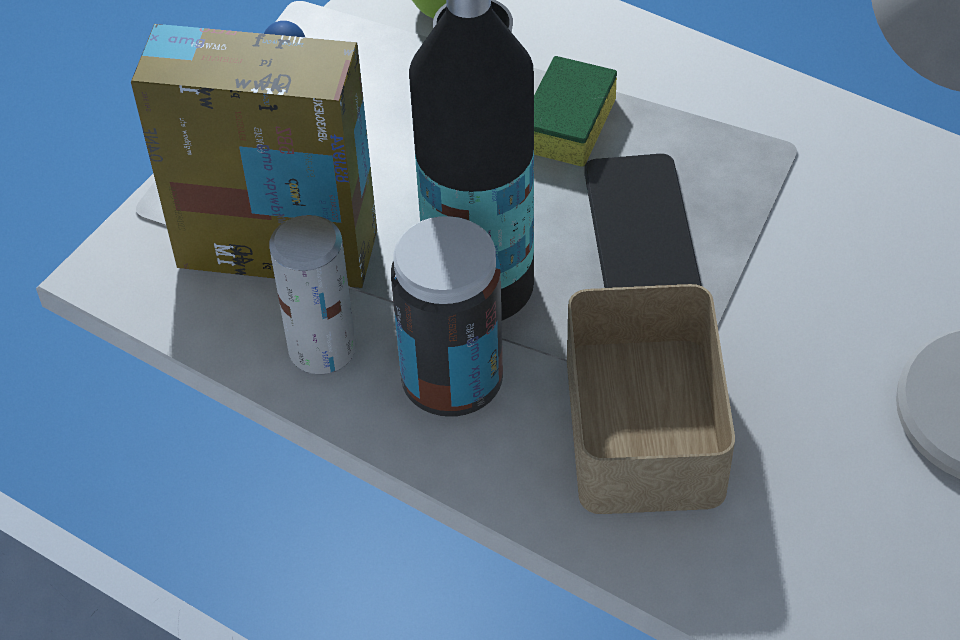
The camera is separated from the phone at pixel (640, 222) by 1.43 meters.
Of the sponge at pixel (572, 109) and the can at pixel (313, 293), the lower depth value goes to the can.
Of the surface at (679, 159) and the surface at (456, 51), the one sitting further away is the surface at (679, 159).
In the real scene, the phone at pixel (640, 222) and the can at pixel (313, 293) are separated by 0.31 meters, point to point.
The bin at pixel (648, 399) sits 1.33 meters from the camera.
